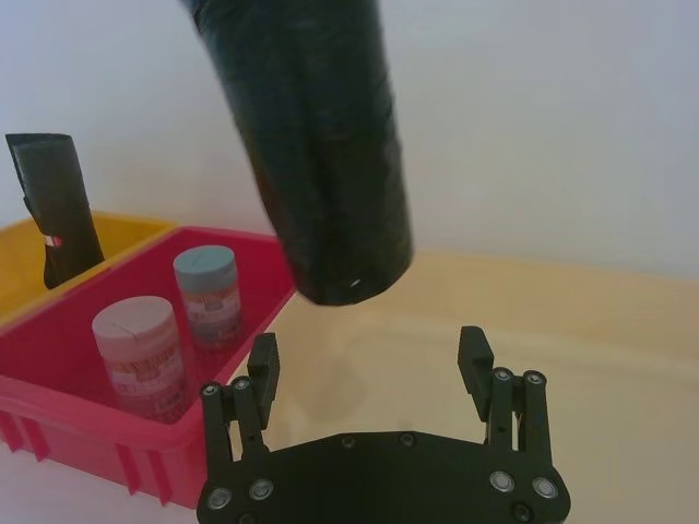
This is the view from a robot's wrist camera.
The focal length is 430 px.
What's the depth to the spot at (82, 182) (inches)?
15.8 inches
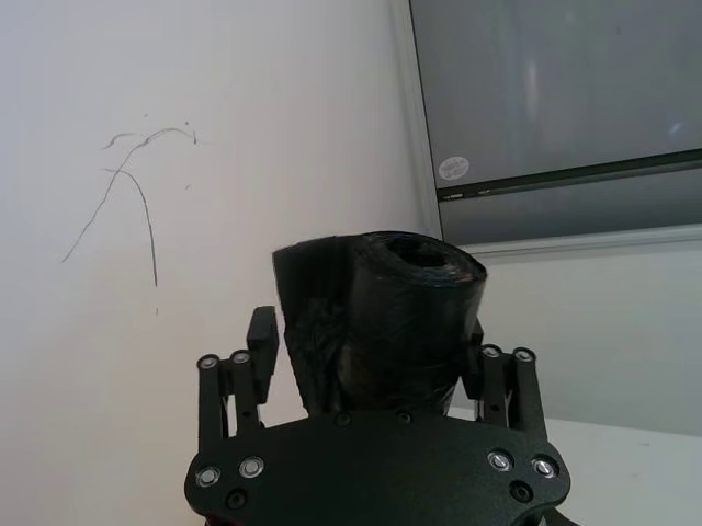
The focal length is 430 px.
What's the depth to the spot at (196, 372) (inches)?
16.6 inches
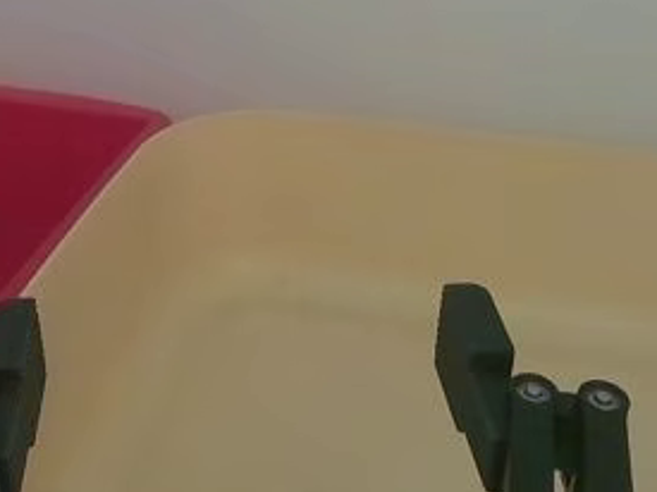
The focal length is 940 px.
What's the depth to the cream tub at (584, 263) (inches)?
15.6 inches
